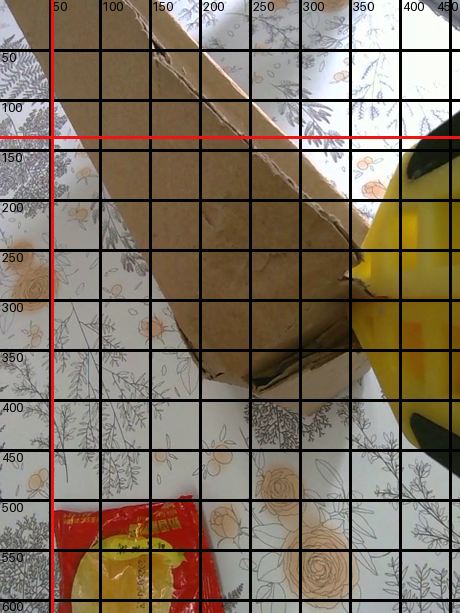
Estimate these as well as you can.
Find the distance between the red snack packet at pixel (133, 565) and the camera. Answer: roughly 21.7 cm
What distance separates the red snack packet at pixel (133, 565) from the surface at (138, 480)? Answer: roughly 4.7 cm
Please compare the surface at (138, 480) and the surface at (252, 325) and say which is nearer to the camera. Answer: the surface at (252, 325)
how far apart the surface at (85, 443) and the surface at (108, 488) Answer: roughly 3.6 cm
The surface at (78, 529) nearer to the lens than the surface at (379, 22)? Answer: yes
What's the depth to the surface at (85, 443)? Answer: roughly 26.3 cm
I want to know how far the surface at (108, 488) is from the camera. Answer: roughly 24.8 cm
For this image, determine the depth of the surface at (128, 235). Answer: roughly 31.8 cm
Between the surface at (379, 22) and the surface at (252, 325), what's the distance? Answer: roughly 39.0 cm
